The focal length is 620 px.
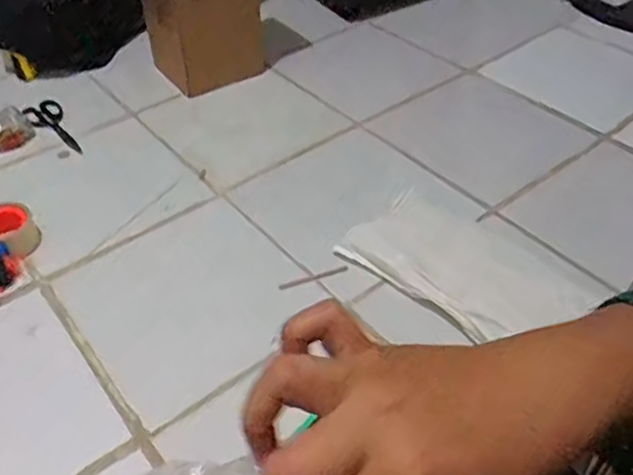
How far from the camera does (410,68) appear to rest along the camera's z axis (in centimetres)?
146.1

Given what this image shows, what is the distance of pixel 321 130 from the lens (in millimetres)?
1172

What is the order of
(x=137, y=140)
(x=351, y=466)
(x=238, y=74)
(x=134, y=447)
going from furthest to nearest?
(x=238, y=74), (x=137, y=140), (x=134, y=447), (x=351, y=466)

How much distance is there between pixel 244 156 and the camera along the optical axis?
47.18 inches

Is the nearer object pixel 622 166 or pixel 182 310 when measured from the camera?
pixel 182 310

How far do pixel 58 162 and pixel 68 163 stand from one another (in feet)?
0.055

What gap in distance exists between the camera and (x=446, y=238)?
2.809ft

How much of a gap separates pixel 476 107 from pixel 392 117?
0.545 feet

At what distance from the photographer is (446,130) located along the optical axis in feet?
4.019

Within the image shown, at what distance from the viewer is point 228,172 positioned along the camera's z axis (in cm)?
120.7

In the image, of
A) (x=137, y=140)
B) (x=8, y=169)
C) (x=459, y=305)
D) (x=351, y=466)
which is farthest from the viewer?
(x=137, y=140)

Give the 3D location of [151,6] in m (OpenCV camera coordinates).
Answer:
(-0.328, -0.458, 1.206)

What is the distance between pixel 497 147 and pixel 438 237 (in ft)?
1.432

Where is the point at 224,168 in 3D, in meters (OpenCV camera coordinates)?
(-0.182, -0.137, 1.207)

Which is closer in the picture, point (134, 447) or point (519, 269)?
point (134, 447)

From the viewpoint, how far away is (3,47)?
1299mm

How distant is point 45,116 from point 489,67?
106.7cm

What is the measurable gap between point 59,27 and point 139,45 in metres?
0.178

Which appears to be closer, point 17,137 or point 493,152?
point 17,137

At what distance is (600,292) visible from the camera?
2.778 ft

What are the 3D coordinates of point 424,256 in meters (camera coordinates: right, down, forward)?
(0.145, 0.026, 0.841)

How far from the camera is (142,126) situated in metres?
1.170

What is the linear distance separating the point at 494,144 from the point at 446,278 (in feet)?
1.582
